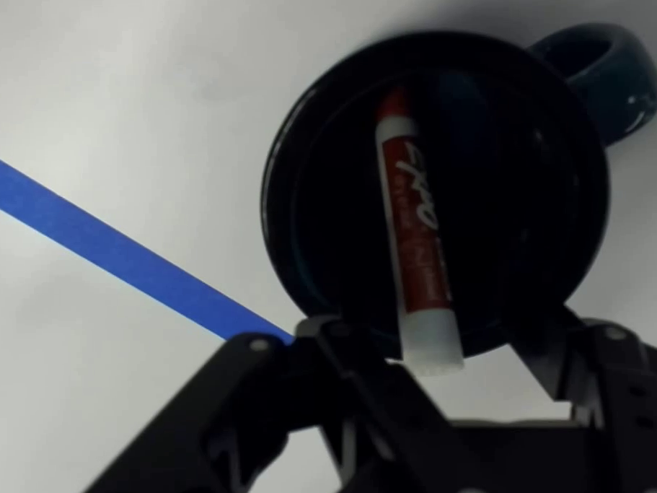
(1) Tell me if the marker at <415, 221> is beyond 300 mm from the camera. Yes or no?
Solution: No
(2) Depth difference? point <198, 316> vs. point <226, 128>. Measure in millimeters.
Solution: 44
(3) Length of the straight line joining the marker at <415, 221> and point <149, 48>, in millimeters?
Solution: 136
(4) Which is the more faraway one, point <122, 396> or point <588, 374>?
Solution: point <122, 396>
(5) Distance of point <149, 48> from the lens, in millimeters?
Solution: 220
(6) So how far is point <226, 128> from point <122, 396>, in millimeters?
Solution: 170
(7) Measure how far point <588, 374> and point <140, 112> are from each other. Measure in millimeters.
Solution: 203
